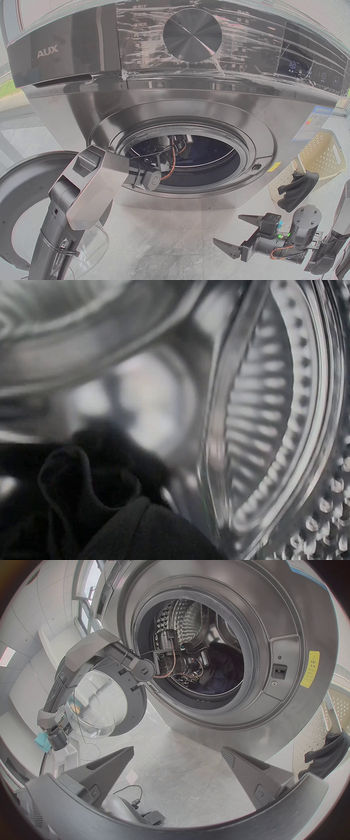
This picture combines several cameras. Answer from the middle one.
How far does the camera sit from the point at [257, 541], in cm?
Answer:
23.7
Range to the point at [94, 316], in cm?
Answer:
12.5
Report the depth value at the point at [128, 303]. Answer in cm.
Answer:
13.2
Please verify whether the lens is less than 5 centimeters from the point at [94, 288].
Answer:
no
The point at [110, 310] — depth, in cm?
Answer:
12.8
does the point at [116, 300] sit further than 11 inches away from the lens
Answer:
no
